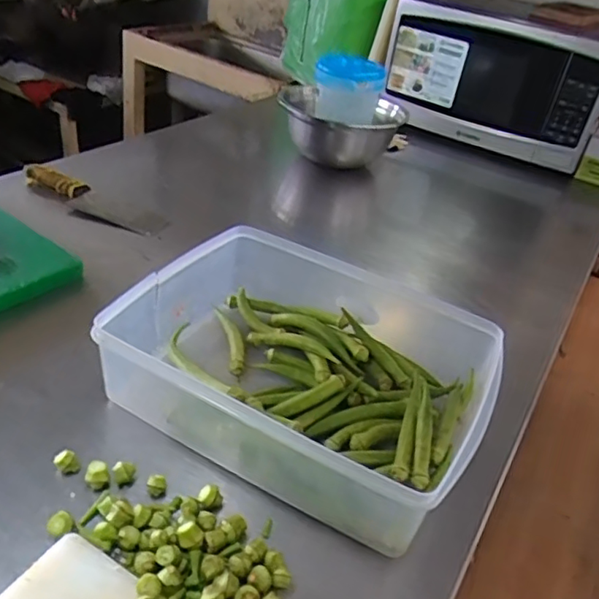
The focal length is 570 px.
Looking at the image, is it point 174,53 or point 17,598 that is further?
point 174,53

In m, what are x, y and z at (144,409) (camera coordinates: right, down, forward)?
(-0.158, 0.112, 0.586)

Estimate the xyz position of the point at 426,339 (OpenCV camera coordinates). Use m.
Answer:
(0.156, 0.049, 0.710)

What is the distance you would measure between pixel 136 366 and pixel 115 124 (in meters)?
1.952

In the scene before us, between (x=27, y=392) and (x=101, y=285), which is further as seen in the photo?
(x=101, y=285)

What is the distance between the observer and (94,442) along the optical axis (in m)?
0.574

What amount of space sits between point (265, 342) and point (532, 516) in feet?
4.466

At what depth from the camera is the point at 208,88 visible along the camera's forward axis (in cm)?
189.2

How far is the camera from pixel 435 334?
2.296ft

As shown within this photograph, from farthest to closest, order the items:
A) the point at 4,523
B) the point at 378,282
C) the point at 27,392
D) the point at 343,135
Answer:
the point at 343,135 → the point at 378,282 → the point at 27,392 → the point at 4,523

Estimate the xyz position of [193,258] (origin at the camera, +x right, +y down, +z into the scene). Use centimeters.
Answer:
(-13.0, -5.0, 70.6)

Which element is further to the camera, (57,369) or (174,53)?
(174,53)

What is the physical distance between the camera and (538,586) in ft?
5.457

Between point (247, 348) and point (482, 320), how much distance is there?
28.2 cm

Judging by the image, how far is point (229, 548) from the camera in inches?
19.41

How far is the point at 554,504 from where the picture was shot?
1727 millimetres

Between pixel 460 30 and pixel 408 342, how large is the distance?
3.324 ft

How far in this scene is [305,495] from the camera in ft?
1.703

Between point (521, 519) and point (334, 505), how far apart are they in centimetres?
141.3

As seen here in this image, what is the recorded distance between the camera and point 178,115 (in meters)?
2.155

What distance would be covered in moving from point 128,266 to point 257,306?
0.207 m

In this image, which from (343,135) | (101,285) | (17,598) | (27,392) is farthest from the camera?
(343,135)

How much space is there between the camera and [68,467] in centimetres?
53.1
